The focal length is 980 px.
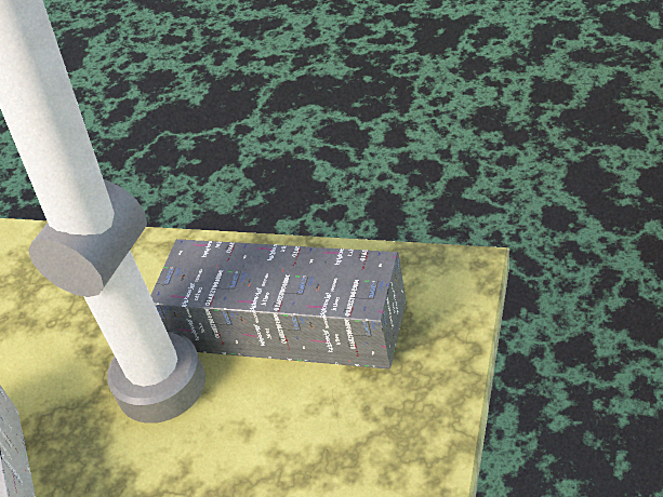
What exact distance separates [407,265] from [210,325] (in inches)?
7.69

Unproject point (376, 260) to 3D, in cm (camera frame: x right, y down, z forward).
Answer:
(3.9, 1.1, 83.6)

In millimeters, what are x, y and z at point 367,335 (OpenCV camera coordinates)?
(30, 72, 808)

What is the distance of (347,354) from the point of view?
0.835 metres

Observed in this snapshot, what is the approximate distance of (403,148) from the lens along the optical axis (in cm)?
212.6

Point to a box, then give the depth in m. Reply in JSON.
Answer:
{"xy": [283, 301], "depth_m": 0.821}

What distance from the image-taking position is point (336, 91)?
2306mm

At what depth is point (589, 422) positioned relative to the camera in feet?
5.197

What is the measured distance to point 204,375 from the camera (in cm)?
85.8

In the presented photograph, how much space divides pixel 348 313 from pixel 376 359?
0.056 meters

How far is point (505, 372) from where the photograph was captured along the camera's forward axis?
5.511ft

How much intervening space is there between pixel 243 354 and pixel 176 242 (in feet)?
0.393

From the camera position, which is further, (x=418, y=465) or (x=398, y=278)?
(x=398, y=278)

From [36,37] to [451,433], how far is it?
1.426 feet

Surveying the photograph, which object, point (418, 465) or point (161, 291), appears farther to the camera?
point (161, 291)

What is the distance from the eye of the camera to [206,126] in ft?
7.512

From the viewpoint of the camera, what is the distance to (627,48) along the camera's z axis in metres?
2.246
